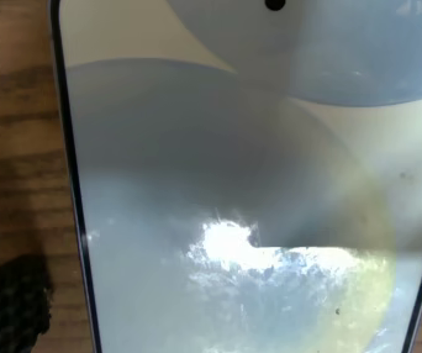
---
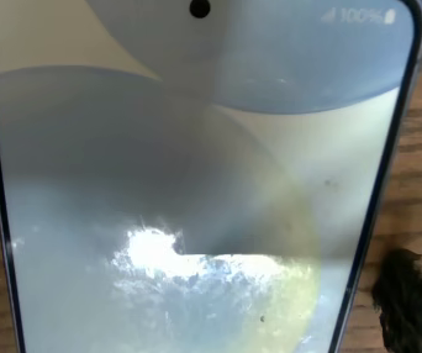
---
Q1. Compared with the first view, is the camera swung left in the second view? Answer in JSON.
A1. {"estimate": "no"}

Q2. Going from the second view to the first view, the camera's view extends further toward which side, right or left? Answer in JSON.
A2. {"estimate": "left"}

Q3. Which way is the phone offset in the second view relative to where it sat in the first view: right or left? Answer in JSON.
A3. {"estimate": "left"}

